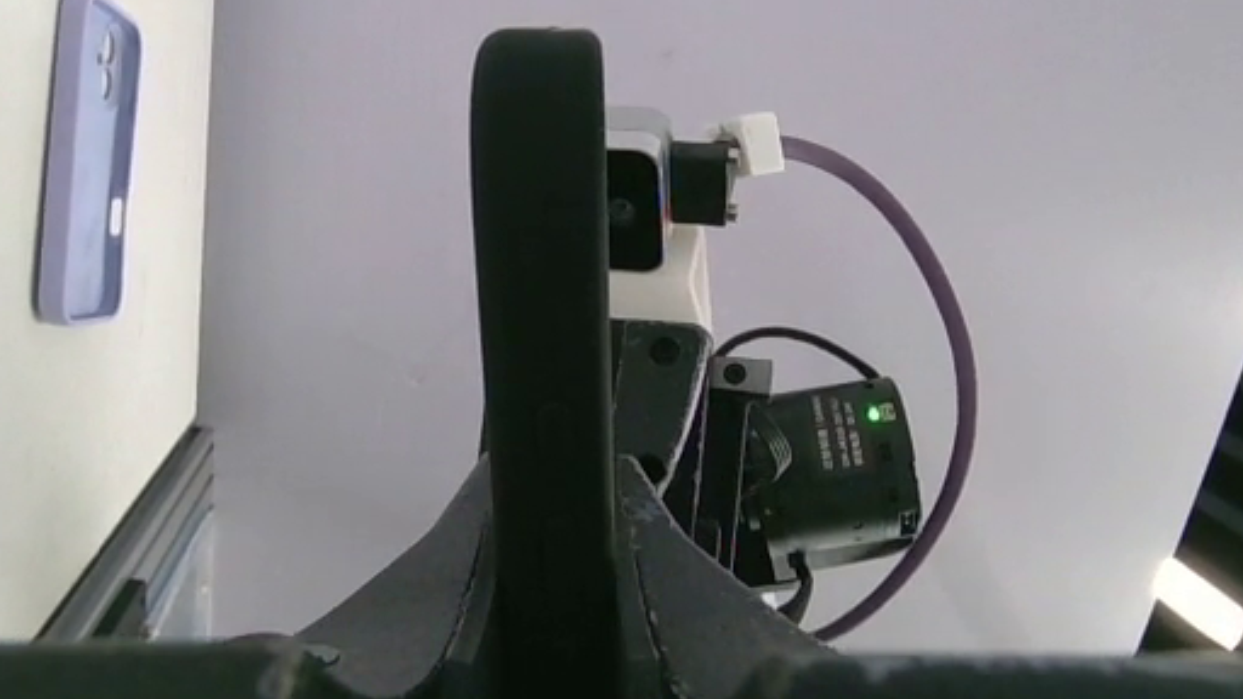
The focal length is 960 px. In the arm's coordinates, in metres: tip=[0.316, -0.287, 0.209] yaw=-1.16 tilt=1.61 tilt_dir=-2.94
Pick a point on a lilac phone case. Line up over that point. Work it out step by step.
Lilac phone case: at (76, 253)
Where the gripper would land: left of the picture
Gap right in the picture ~ -0.267 m (as if seen from straight overhead; perspective puts the point's pixel right of the landing spot)
Gap up in the picture ~ -0.192 m
Picture right, in the arm's axes = (cos(yaw), sin(yaw)) = (cos(-1.16), sin(-1.16)) = (0.399, -0.917)
Picture up, in the arm's axes = (-sin(yaw), cos(yaw)) = (0.917, 0.399)
Move = gap right * picture right + gap up * picture up = -0.267 * (0.399, -0.917) + (-0.192) * (0.917, 0.399) = (-0.283, 0.168) m
New position = tip + move = (0.316, -0.287) + (-0.283, 0.168) = (0.033, -0.119) m
Distance to move = sqrt((-0.283)**2 + 0.168**2) = 0.329 m
Lined up before the move (within 0.02 m)? 0.329 >= 0.02, so no
